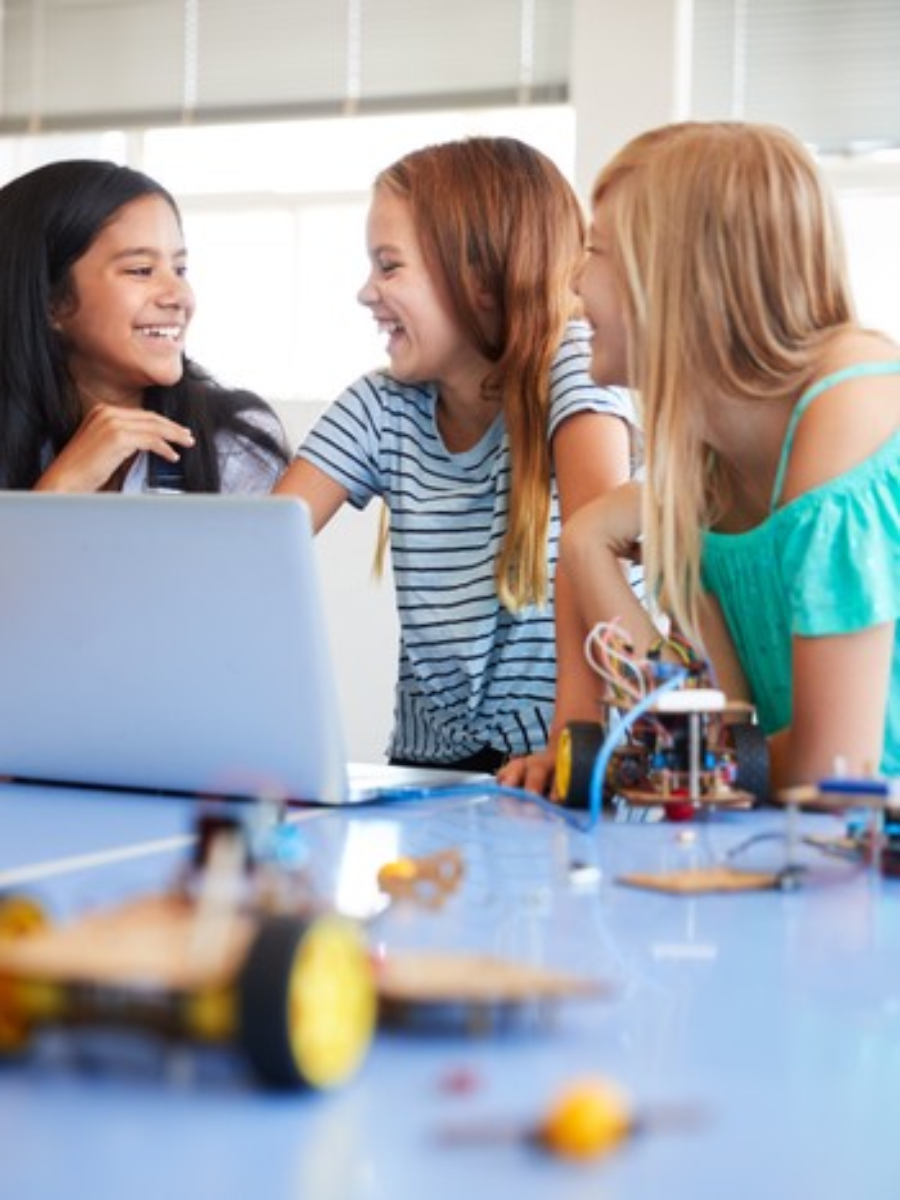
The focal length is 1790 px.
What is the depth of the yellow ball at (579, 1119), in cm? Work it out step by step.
Edge pixels: (540, 1122), (632, 1122)
Physical span ≈ 2.2 cm
Apparent span = 632 − 540 = 92 px
Depth = focal length × physical span ÷ apparent span = 1790 × 2.2 ÷ 92 = 42.8 cm
